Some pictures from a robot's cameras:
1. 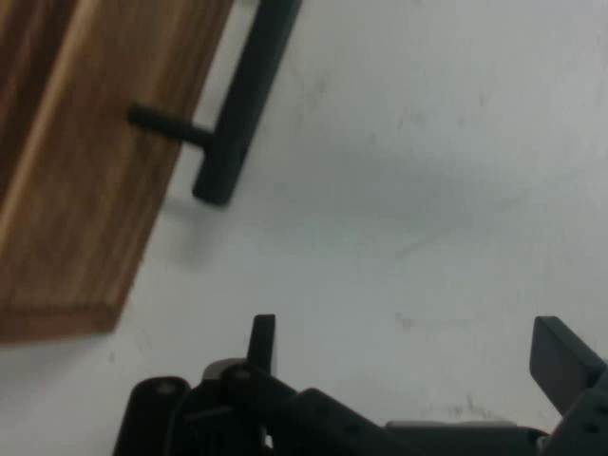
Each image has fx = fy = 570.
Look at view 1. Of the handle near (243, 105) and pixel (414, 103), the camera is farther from pixel (414, 103).
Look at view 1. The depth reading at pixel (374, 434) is 101 mm.
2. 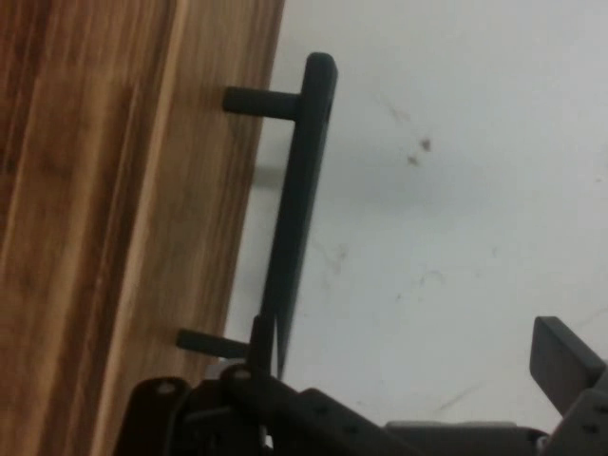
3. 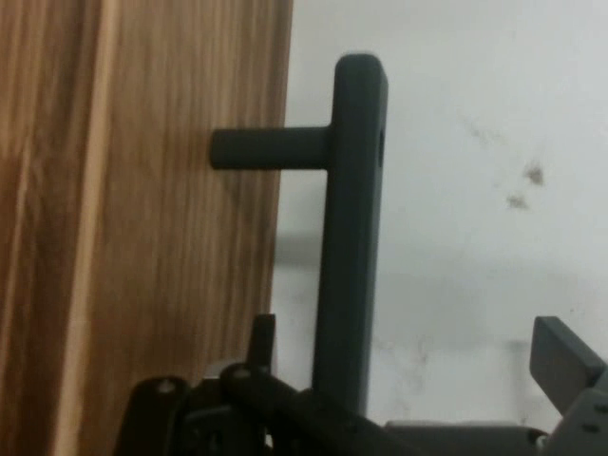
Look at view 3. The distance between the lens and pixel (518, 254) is 217 mm.
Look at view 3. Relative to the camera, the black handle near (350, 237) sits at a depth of 164 mm.
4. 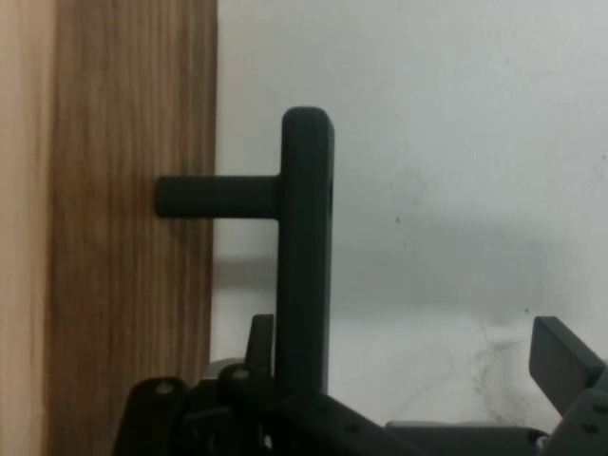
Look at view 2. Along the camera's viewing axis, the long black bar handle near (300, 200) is 279 mm out.
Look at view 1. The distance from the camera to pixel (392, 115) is 317 mm.
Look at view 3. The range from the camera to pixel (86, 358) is 133 mm.
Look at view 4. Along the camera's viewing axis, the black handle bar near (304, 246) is 149 mm out.
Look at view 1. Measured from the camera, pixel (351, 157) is 318 mm away.
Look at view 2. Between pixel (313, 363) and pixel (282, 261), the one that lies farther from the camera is pixel (313, 363).
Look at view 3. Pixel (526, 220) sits 217 mm from the camera.
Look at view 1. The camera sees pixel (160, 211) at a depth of 330 mm.
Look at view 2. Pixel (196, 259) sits 294 mm from the camera.
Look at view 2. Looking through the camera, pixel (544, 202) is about 319 mm away.
